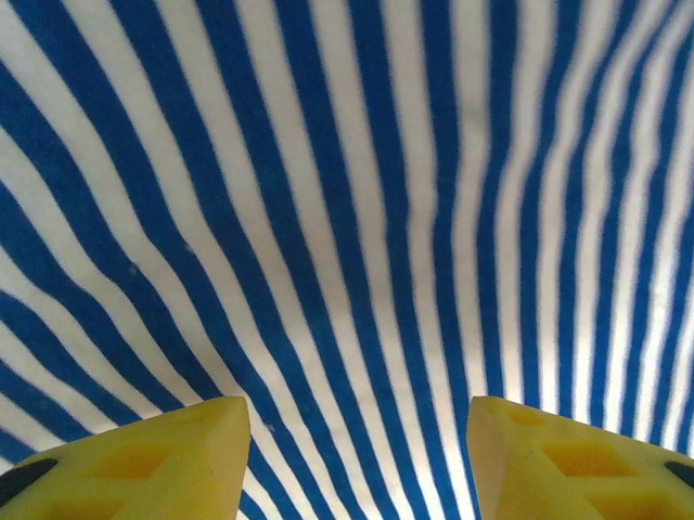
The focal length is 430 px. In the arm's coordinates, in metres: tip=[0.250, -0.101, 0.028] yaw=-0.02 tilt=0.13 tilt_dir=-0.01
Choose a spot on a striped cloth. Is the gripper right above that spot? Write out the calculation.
Striped cloth: at (358, 195)
Going straight down, the gripper lands at: (351, 377)
Gap right in the image ≈ 0.002 m
Gap up in the image ≈ 0.047 m
Image right, in the arm's axes = (cos(yaw), sin(yaw)) = (cos(-0.02), sin(-0.02)) = (1.000, -0.020)
Image up, in the arm's axes = (-sin(yaw), cos(yaw)) = (0.020, 1.000)
Move = gap right * image right + gap up * image up = 0.002 * (1.000, -0.020) + 0.047 * (0.020, 1.000) = (0.003, 0.047) m
Goal = tip + move = (0.250, -0.101) + (0.003, 0.047) = (0.253, -0.054) m
Length of the move = sqrt(0.003^2 + 0.047^2) = 0.047 m
Lined up (within 0.02 m)? 0.047 >= 0.02, so no
